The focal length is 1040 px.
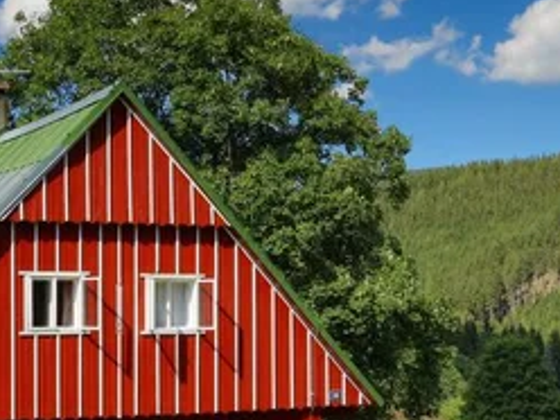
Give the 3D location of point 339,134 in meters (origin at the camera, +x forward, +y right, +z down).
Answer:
(35.07, 1.94, -2.47)

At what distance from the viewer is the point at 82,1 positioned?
37.1m

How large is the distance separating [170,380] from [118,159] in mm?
4400

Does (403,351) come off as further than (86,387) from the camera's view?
Yes

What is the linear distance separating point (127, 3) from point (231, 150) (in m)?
7.27

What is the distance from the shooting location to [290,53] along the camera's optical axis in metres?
34.6

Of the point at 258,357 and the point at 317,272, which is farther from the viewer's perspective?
the point at 317,272

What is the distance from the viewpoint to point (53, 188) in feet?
62.6

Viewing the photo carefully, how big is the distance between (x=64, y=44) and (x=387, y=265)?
45.1ft

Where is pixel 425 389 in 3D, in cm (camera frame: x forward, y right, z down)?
(3424, 475, 589)

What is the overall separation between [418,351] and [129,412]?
15.7 meters

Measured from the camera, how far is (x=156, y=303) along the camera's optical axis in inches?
795

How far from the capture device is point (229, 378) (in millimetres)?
20537

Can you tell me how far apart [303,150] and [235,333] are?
1324cm

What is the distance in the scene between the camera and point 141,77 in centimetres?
3429

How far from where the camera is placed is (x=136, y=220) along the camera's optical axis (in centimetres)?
1987

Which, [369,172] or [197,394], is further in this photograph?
[369,172]

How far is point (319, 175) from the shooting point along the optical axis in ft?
107

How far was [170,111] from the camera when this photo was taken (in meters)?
34.4

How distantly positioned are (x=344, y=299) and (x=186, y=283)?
448 inches

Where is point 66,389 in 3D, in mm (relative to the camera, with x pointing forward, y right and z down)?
(18833, -3963, 3327)
